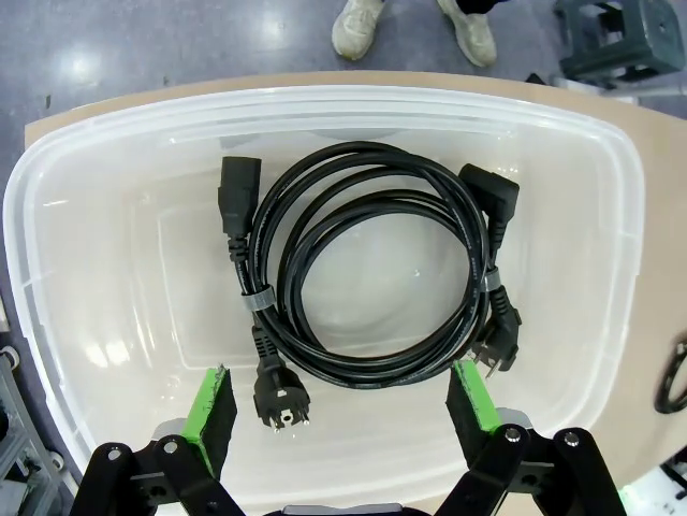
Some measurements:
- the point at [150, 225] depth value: 9.2 inches
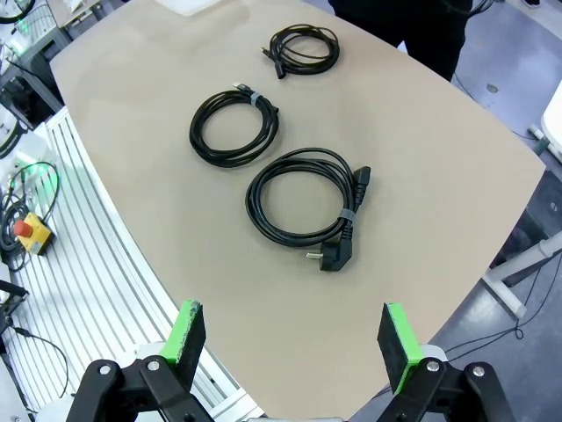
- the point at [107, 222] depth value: 25.4 inches
